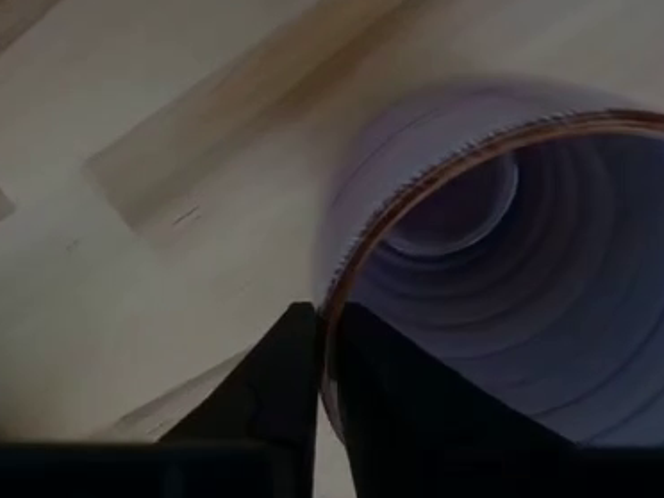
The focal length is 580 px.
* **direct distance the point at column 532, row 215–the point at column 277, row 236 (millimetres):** 84
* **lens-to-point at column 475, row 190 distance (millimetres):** 189
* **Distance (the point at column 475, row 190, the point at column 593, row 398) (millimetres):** 78
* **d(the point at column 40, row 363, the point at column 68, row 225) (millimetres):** 64
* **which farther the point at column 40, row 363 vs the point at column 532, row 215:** point at column 40, row 363
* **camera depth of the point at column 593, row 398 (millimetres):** 132
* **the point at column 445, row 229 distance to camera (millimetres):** 193
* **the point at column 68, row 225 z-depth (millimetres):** 198
